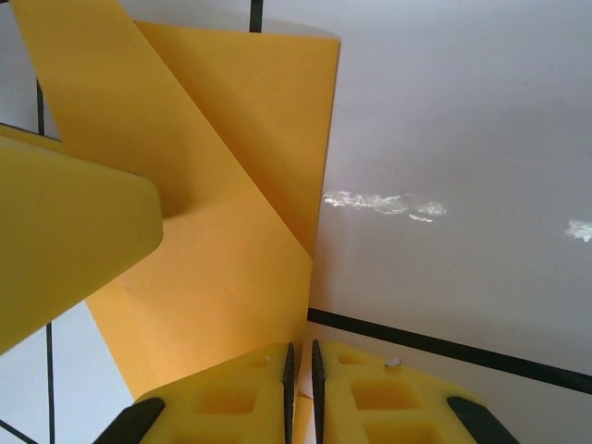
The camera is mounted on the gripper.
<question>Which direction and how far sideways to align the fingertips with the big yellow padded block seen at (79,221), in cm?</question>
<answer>4.0 cm to the left</answer>
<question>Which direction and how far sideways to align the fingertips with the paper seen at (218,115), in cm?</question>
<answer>2.4 cm to the left</answer>
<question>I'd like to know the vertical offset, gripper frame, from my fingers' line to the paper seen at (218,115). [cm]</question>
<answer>5.4 cm up</answer>
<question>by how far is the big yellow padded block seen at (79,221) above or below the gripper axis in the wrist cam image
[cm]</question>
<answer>4.4 cm up</answer>
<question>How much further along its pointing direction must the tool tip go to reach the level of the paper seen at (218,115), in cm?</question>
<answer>4.0 cm</answer>
